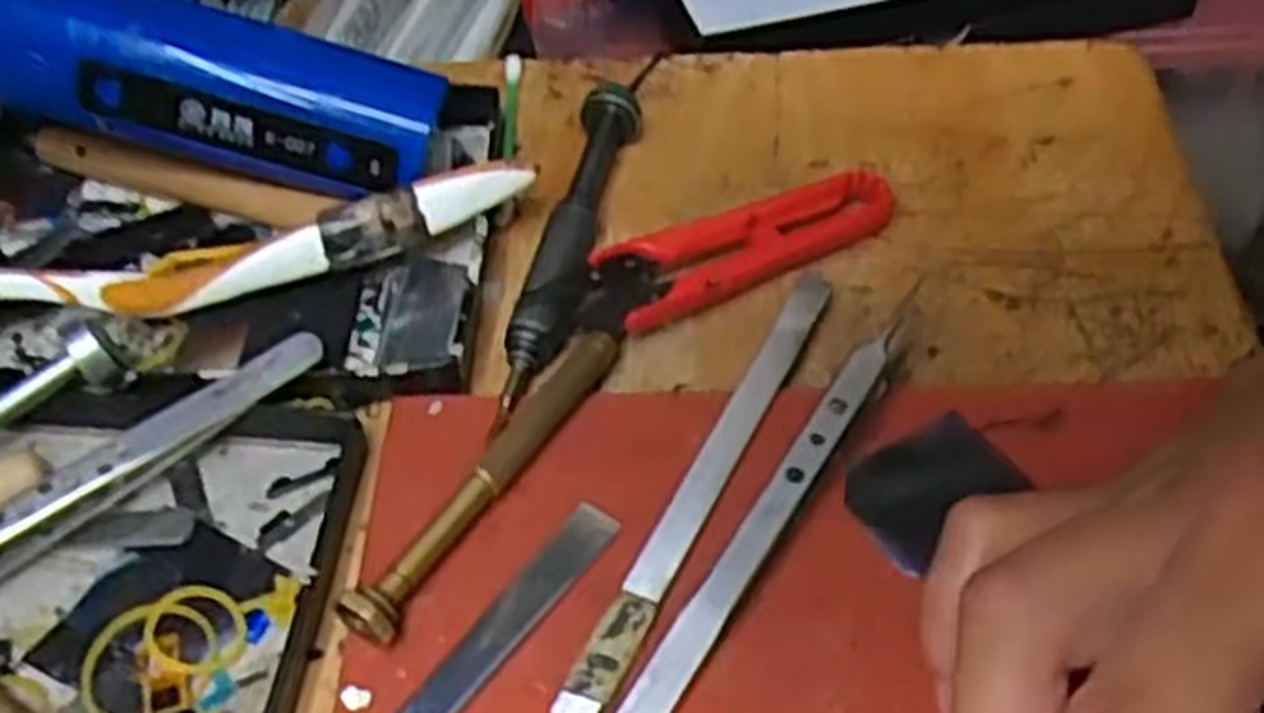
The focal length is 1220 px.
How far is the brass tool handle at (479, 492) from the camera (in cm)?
27.3
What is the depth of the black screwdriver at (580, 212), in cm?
32.6
